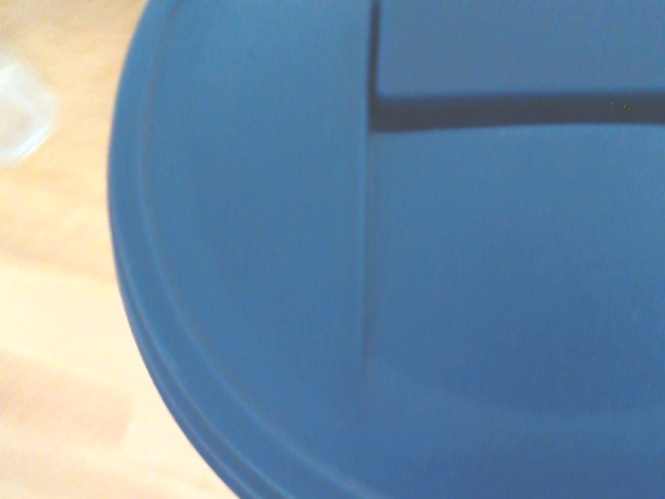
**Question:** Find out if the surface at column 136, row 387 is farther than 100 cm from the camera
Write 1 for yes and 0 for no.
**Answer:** 0

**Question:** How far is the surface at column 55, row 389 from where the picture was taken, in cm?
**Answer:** 40.9

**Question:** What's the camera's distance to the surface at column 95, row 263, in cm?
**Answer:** 42.3

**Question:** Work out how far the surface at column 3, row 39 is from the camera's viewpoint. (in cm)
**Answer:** 44.8

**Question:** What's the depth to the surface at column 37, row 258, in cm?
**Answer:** 42.3

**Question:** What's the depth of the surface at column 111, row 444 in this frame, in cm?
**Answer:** 40.5

